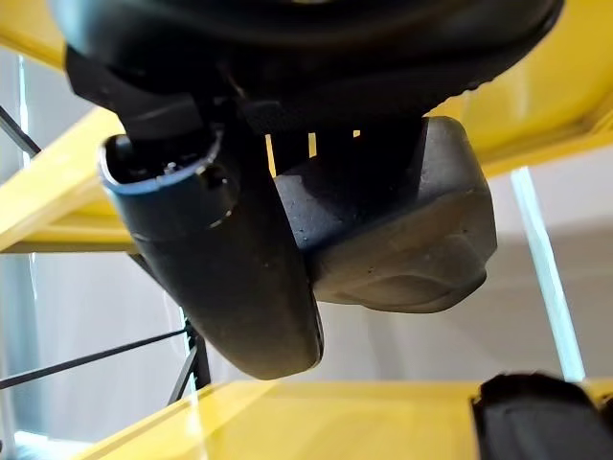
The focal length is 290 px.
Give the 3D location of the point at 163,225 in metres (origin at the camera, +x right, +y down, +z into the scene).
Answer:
(-0.026, -0.002, 0.052)

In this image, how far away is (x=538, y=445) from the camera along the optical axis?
125 mm

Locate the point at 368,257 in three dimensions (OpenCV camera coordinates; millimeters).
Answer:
(17, 5, 76)

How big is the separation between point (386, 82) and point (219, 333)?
0.065 meters

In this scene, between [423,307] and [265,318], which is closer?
[265,318]

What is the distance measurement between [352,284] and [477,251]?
0.042 m

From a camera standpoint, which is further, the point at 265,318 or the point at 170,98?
the point at 265,318

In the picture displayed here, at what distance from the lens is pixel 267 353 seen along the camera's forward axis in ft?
0.261

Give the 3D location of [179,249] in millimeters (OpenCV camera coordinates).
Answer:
(-24, 2, 55)

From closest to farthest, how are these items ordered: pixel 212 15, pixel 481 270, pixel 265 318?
pixel 212 15 < pixel 265 318 < pixel 481 270

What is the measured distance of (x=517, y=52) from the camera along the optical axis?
4.9 centimetres

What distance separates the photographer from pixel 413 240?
0.076 metres

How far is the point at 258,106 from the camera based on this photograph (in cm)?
5.1

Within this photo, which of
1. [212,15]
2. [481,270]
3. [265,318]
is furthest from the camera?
[481,270]

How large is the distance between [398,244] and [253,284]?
0.039m

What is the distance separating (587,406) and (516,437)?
3.4cm

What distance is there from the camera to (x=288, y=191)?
88 mm

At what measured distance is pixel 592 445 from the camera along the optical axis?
0.115 m

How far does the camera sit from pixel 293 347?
79mm

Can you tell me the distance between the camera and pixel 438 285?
0.320 feet

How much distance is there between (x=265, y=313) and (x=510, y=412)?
14.0cm

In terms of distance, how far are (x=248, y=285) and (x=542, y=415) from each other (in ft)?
0.522
